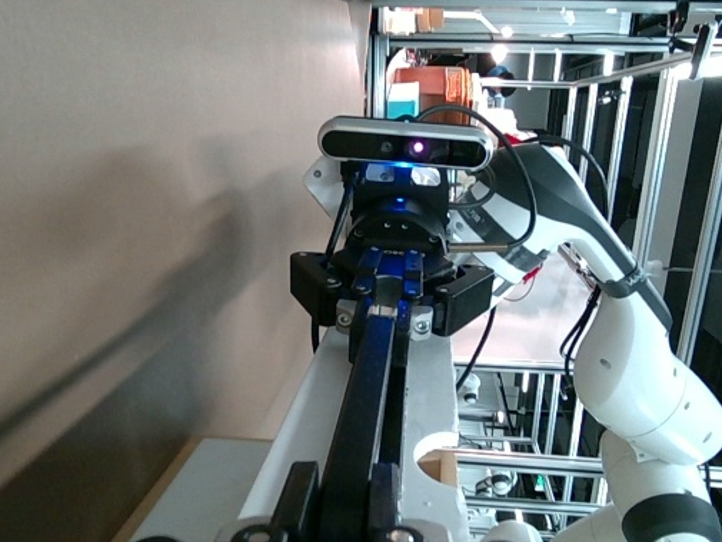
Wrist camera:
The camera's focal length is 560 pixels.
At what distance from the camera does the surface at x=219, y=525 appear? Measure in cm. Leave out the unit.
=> 33.9
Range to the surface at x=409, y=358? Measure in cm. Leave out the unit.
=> 25.9
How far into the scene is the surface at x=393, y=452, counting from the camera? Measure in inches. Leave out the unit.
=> 7.3
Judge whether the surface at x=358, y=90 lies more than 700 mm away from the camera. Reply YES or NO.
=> YES
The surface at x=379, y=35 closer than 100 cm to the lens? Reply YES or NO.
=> NO
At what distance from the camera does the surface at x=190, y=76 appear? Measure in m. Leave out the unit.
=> 0.414
